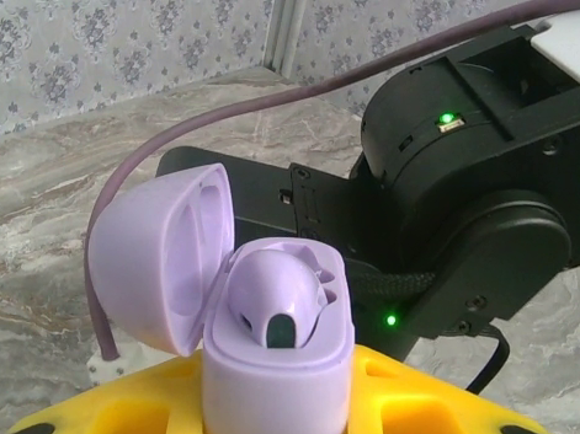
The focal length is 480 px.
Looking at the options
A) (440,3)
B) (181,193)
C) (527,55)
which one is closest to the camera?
(181,193)

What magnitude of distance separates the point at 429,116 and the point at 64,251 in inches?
14.66

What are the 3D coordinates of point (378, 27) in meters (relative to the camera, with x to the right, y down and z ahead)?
(0.143, -0.307, 0.775)

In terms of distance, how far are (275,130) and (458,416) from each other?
632 millimetres

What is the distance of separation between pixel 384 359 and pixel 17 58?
59.6 centimetres

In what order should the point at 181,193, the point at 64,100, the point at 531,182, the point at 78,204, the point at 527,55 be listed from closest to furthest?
the point at 181,193, the point at 531,182, the point at 527,55, the point at 78,204, the point at 64,100

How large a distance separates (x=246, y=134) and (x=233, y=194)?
0.500m

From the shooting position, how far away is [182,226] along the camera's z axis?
0.230ft

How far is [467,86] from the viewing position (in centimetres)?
15.8

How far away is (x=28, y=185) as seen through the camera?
0.483 m

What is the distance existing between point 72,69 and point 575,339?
0.644 meters

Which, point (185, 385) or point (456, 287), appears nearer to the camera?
point (185, 385)

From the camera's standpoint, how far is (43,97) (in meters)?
0.584

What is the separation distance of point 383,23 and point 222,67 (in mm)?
277

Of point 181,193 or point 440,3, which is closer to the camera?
point 181,193

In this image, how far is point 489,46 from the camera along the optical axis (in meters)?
0.166

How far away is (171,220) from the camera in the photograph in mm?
63

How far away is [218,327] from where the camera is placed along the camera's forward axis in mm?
63

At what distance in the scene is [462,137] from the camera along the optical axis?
142mm

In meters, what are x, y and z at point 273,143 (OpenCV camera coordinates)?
(-0.022, -0.100, 0.650)

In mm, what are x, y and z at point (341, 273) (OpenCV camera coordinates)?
(9, 9, 81)

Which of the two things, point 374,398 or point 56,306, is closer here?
point 374,398

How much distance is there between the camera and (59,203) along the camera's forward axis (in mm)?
474
